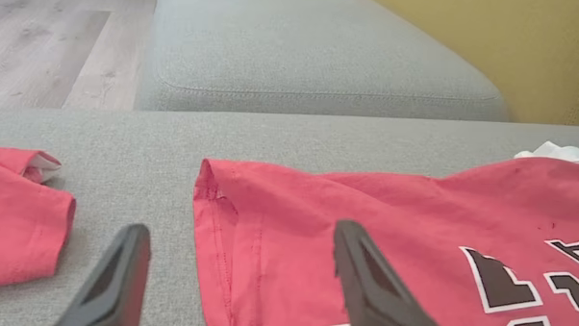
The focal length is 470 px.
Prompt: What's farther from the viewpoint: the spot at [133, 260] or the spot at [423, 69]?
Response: The spot at [423, 69], I'd say.

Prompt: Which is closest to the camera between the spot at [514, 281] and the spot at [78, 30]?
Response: The nearer one is the spot at [514, 281].

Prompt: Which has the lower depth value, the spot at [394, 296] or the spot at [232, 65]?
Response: The closer one is the spot at [394, 296].

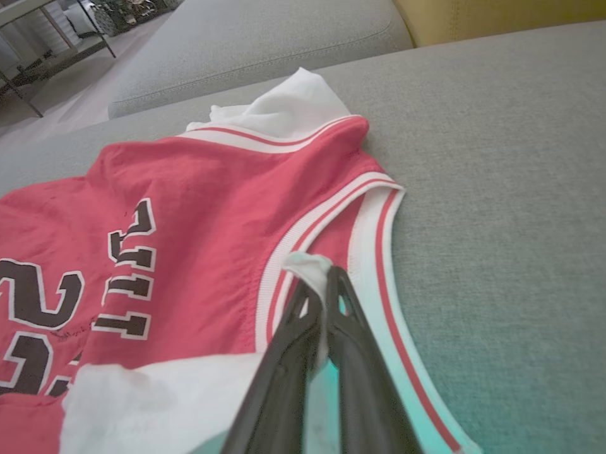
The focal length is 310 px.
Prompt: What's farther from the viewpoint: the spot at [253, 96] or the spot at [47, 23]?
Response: The spot at [47, 23], I'd say.

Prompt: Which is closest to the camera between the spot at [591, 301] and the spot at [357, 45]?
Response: The nearer one is the spot at [591, 301].

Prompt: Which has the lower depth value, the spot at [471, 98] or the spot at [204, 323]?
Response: The closer one is the spot at [204, 323].

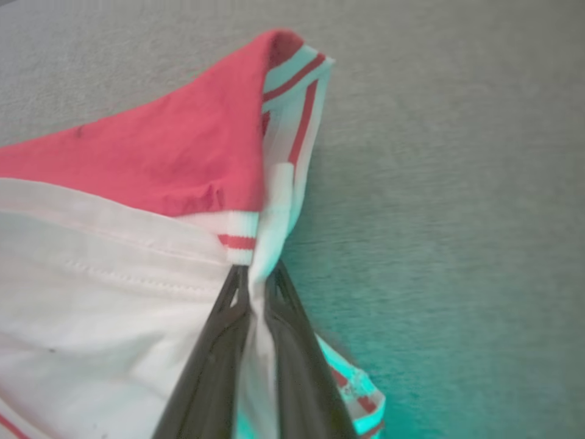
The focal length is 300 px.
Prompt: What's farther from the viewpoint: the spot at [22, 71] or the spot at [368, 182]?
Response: The spot at [22, 71], I'd say.

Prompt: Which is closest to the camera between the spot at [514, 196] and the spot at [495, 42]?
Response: The nearer one is the spot at [514, 196].

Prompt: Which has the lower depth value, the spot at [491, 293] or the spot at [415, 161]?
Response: The closer one is the spot at [491, 293].

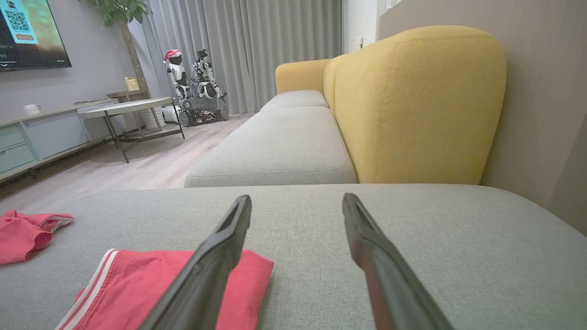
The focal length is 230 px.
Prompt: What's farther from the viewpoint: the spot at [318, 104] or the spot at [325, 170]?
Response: The spot at [318, 104], I'd say.

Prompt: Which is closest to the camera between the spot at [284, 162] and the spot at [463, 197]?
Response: The nearer one is the spot at [463, 197].

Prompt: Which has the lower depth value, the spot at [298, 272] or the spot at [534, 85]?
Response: The closer one is the spot at [298, 272].

